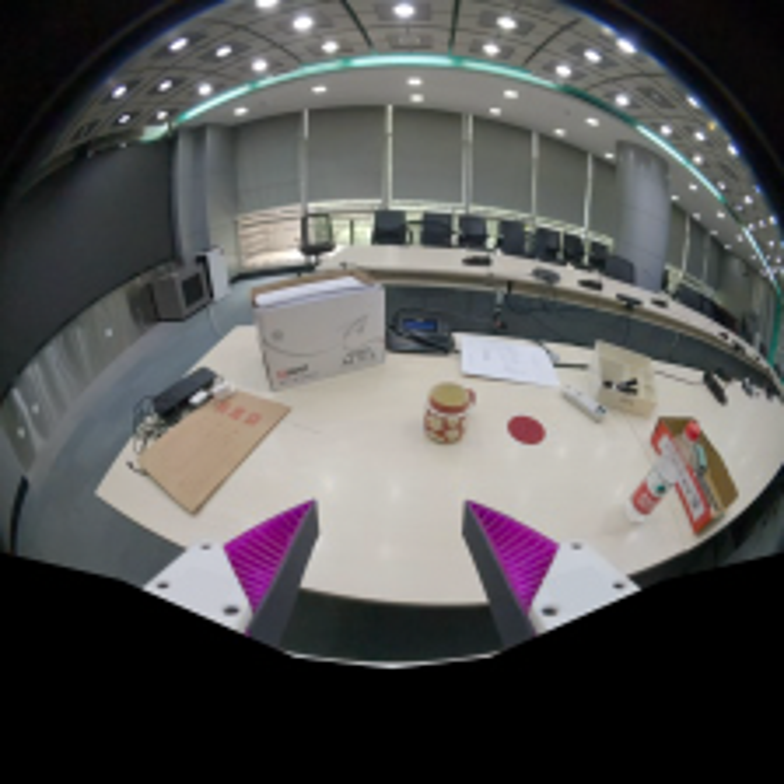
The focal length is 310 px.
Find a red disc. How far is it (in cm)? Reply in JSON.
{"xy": [519, 428], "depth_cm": 63.5}
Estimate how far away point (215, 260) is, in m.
3.298
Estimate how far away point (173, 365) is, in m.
2.307
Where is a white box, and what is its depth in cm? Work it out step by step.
Location: (306, 337)
Endpoints: (259, 341), (382, 310)
Span in pixels = √((382 - 259)² + (341 - 310)²) = 127 px
Actual span ≈ 30.3 cm
Depth = focal length × actual span / span in pixels = 310 × 30.3 / 127 = 74.0 cm
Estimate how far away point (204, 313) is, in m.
3.333
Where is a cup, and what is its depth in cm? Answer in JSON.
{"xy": [446, 407], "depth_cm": 55.4}
